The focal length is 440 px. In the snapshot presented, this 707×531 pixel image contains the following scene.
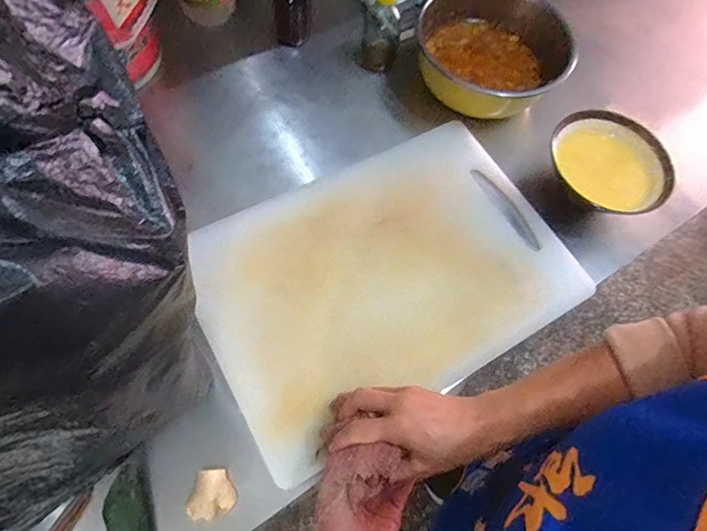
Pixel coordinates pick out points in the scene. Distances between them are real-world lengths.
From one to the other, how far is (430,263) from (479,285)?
71 millimetres

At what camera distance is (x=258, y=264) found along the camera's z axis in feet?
1.89

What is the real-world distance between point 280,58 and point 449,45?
0.937 feet

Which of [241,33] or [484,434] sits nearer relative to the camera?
[484,434]

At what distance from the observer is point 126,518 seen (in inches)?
17.35

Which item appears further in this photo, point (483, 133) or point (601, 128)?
point (483, 133)

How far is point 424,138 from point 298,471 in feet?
1.62

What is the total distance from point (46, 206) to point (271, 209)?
427 mm

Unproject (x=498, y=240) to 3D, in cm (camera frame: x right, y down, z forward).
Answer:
(20.5, -3.5, 62.4)

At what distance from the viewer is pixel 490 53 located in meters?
0.75

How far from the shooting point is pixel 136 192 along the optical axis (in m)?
0.23

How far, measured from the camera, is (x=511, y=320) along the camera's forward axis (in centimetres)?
57.5

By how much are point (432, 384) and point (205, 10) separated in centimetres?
66.8

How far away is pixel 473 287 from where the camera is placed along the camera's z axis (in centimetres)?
59.2

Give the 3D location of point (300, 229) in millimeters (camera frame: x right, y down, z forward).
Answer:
(-72, -50, 602)

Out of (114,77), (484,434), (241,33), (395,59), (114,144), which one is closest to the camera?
(114,144)

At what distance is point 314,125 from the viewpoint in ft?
2.23

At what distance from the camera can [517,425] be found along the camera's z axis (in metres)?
0.38

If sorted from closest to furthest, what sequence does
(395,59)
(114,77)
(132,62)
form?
(114,77), (132,62), (395,59)

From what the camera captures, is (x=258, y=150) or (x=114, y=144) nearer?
(x=114, y=144)

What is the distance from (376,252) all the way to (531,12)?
0.49m

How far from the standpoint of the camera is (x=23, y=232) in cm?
18.9

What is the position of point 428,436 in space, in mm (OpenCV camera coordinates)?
(66, 151, 390)
